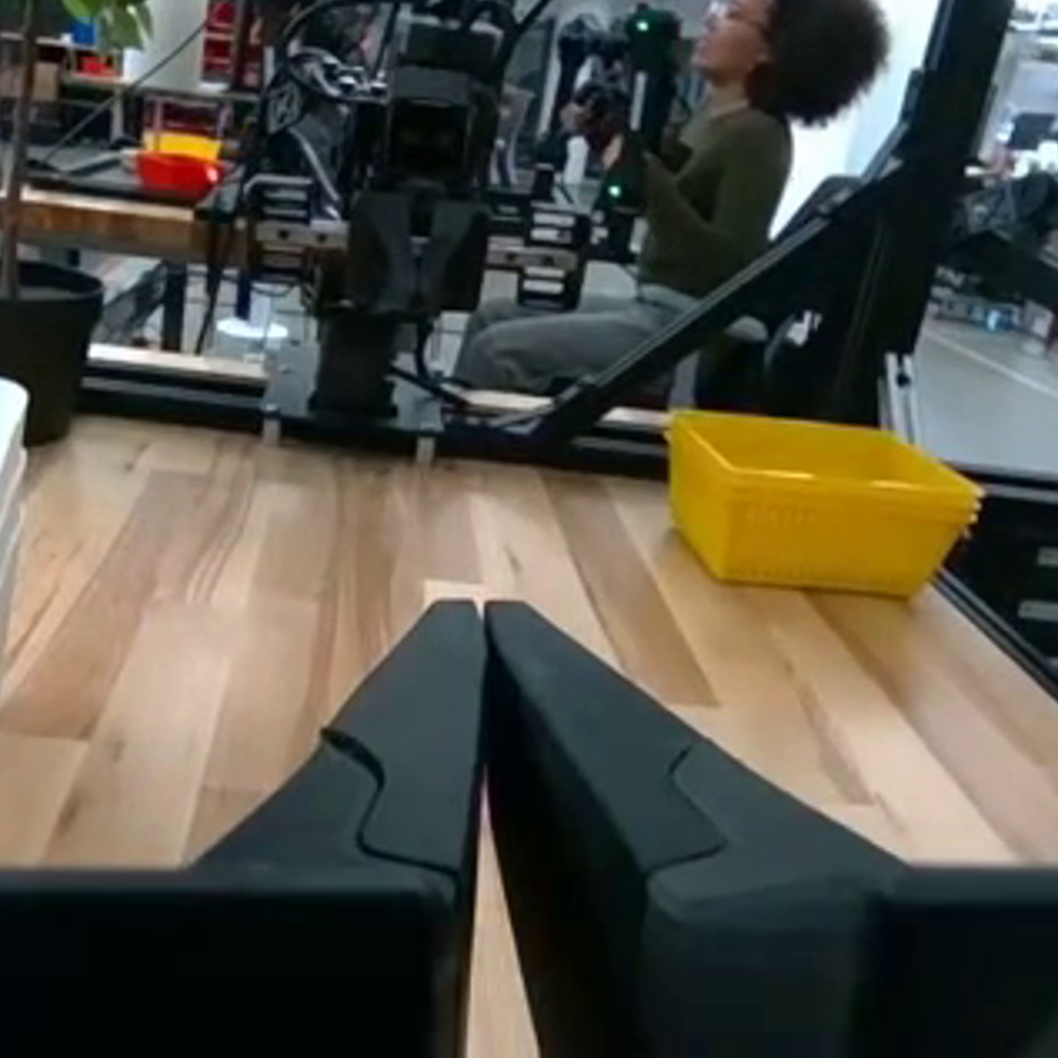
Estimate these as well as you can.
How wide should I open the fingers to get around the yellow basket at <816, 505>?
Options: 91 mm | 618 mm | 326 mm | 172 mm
172 mm
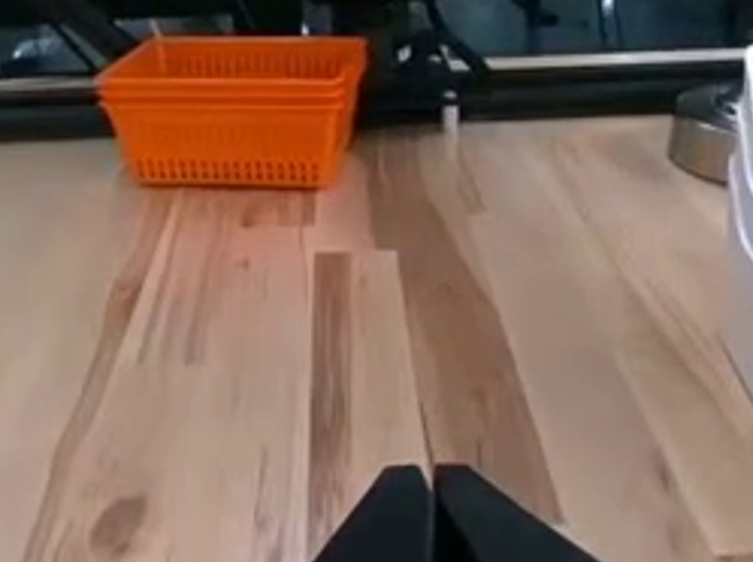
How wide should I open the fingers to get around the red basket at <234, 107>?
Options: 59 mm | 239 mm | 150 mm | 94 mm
150 mm
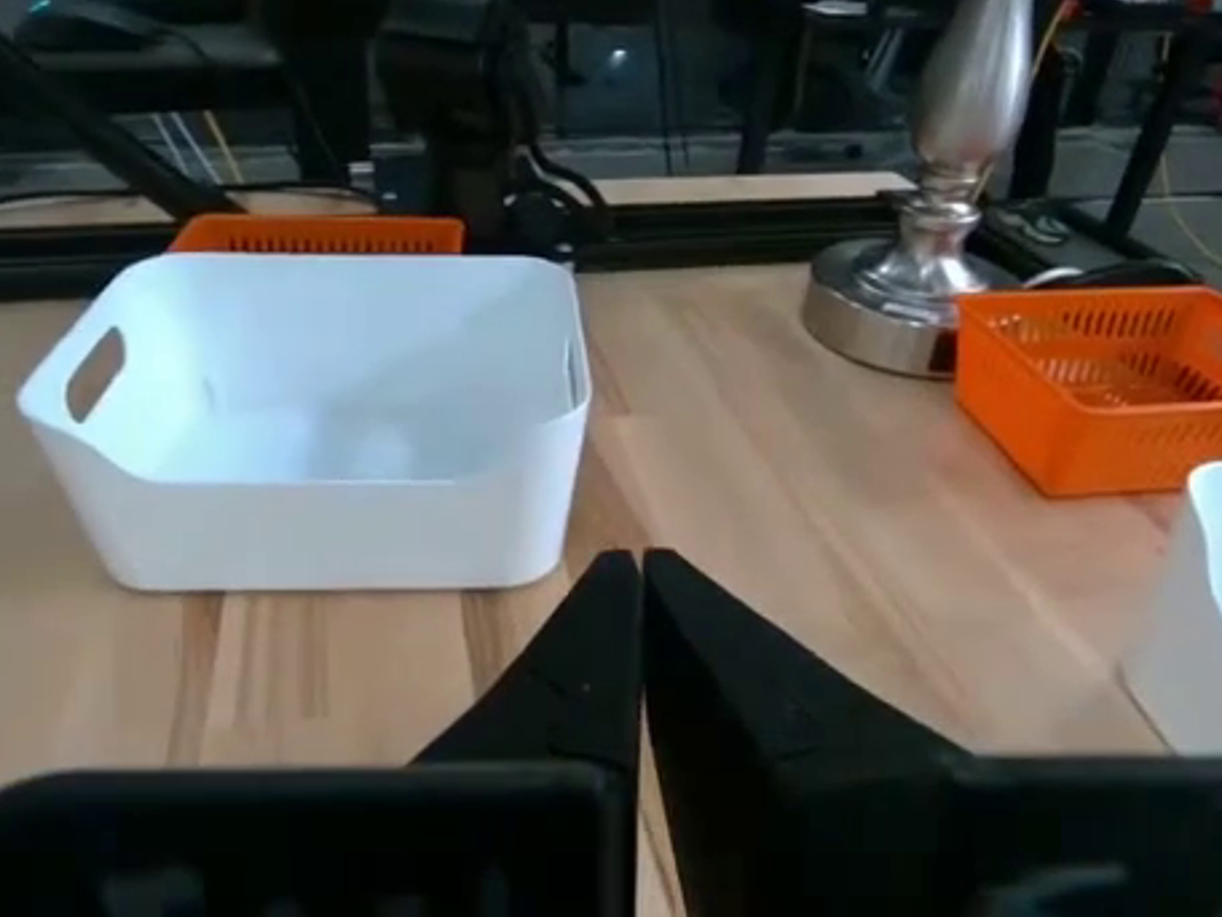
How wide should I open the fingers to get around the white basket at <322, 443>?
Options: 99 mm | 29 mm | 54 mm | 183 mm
183 mm
